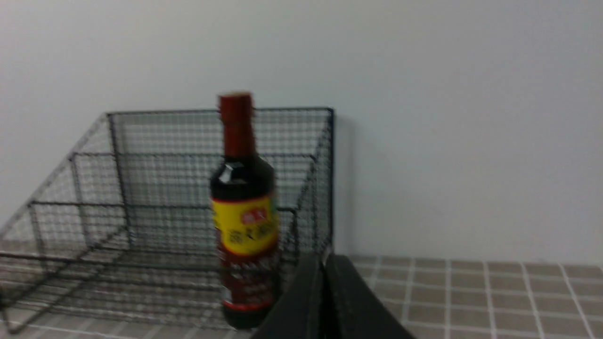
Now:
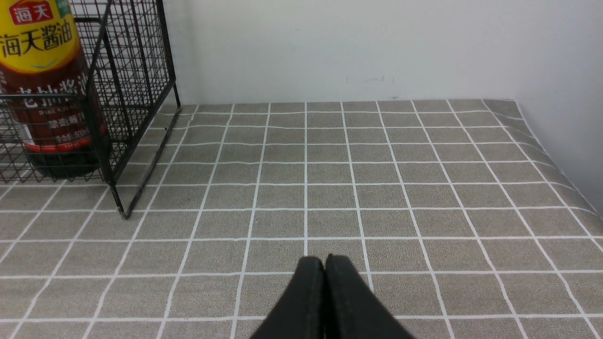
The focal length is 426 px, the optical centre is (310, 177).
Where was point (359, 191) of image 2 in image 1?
out of view
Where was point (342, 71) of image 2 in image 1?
[483, 233]
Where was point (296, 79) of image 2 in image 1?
[438, 238]
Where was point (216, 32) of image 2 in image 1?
[368, 197]
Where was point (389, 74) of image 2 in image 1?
[533, 238]
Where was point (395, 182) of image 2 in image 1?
out of view
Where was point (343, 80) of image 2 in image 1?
[485, 240]
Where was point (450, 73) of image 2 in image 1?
[601, 240]
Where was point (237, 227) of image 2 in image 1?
out of view
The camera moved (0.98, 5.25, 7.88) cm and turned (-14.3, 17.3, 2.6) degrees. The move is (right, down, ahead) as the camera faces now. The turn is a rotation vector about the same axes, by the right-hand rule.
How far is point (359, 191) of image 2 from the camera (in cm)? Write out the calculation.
Match in image 1: out of view, so can't triangulate
Depth ~ 41.4 cm
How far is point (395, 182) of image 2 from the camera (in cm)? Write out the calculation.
Match in image 1: out of view, so can't triangulate
Depth ~ 42.5 cm
